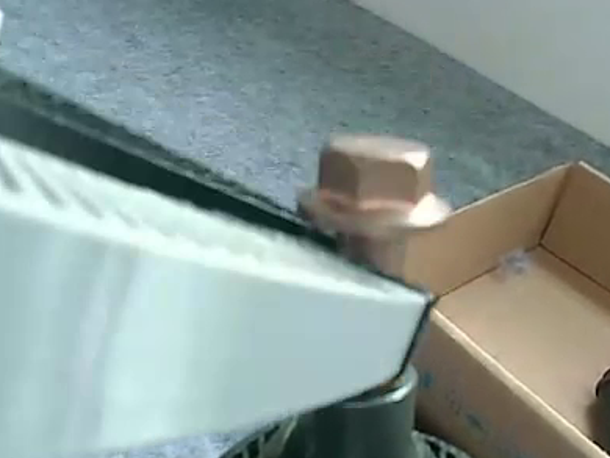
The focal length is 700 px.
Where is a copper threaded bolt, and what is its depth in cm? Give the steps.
Location: (374, 197)
Endpoints: (322, 149), (422, 229)
Apparent size = sqrt((422 - 322)**2 + (229 - 149)**2) = 128 px
Real size ~ 1.9 cm
Depth = focal length * real size / apparent size = 700 * 1.9 / 128 = 10.4 cm
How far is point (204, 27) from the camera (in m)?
0.502
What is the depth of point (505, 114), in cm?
49.7
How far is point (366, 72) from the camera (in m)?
0.503
